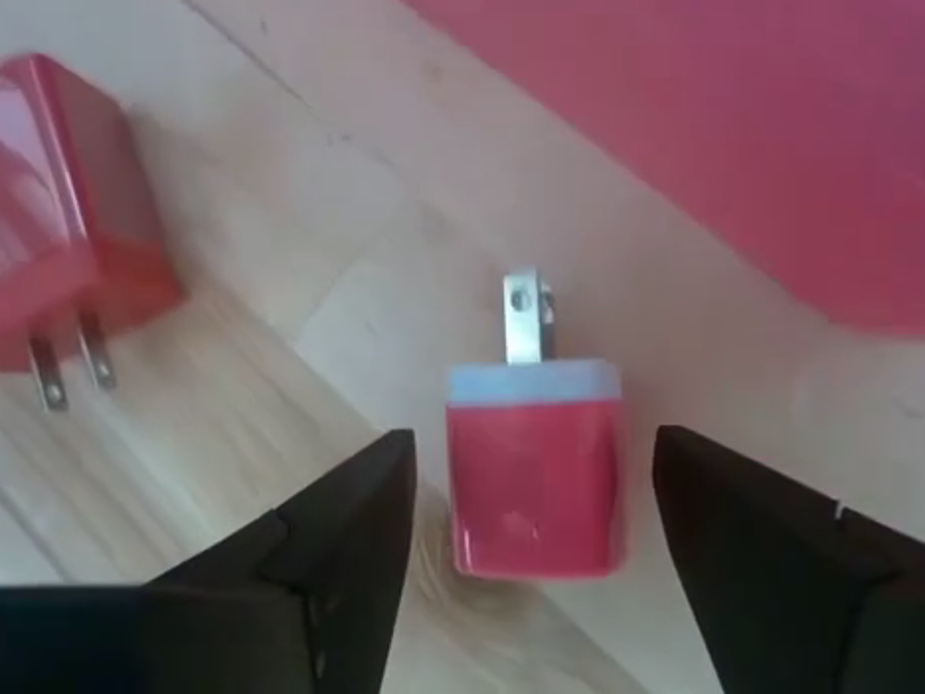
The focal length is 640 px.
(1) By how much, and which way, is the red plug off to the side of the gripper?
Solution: left 0.3 cm
